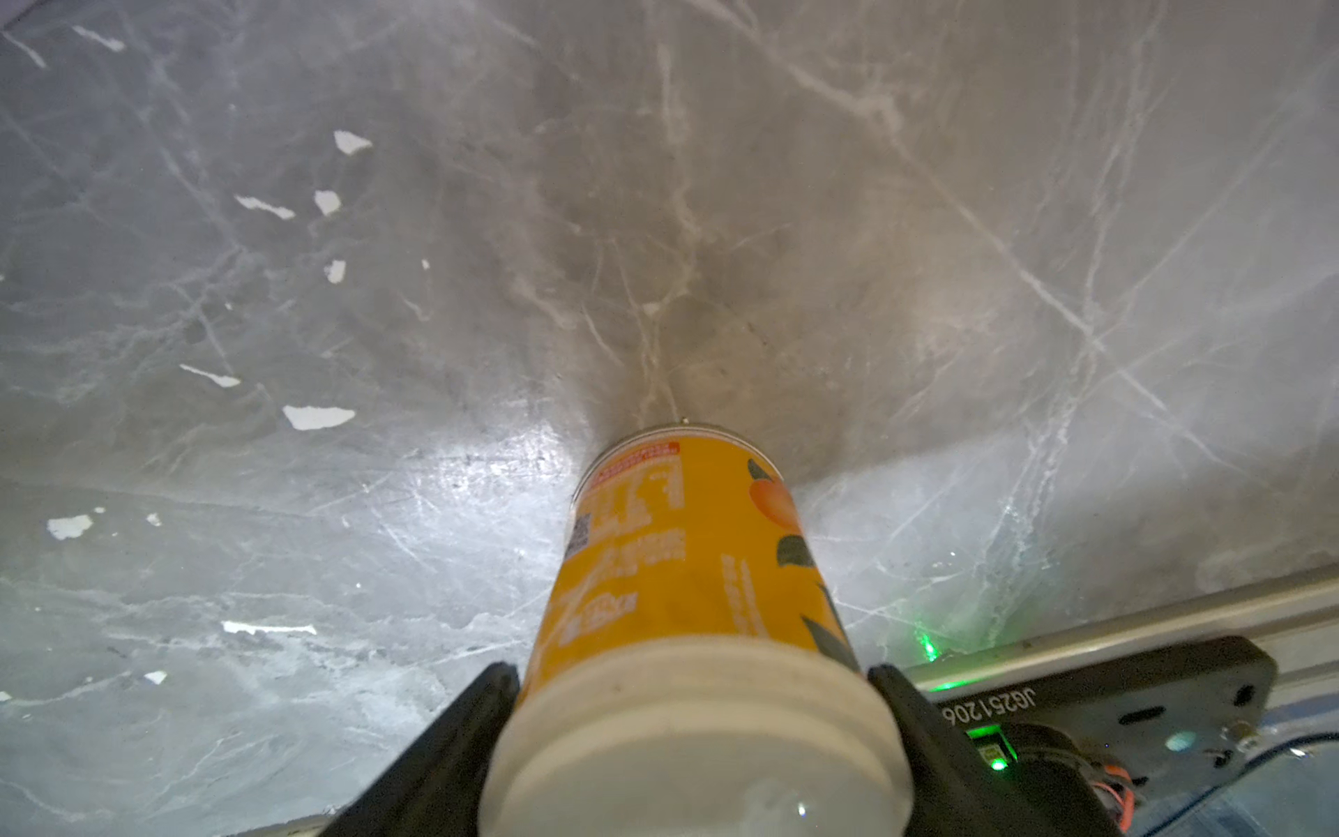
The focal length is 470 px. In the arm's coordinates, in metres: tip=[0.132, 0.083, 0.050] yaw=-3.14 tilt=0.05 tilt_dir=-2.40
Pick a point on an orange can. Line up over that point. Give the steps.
Orange can: at (685, 559)
Going straight down, the gripper lands at: (678, 528)
Offset right in the picture ≈ -0.001 m
Offset up in the picture ≈ 0.032 m (measured parallel to the ground, though from here the point appears below the landing spot)
Picture right, in the arm's axes = (cos(yaw), sin(yaw)) = (cos(-3.14), sin(-3.14)) = (-1.000, -0.002)
Picture up, in the arm's axes = (-sin(yaw), cos(yaw)) = (0.002, -1.000)
Move = offset right * picture right + offset up * picture up = -0.001 * (-1.000, -0.002) + 0.032 * (0.002, -1.000) = (0.001, -0.032) m
Goal = tip + move = (0.132, 0.083) + (0.001, -0.032) = (0.133, 0.051) m
Length of the move = sqrt(0.001^2 + (-0.032)^2) = 0.032 m
Lined up to begin with (within 0.02 m)? 0.032 >= 0.02, so no
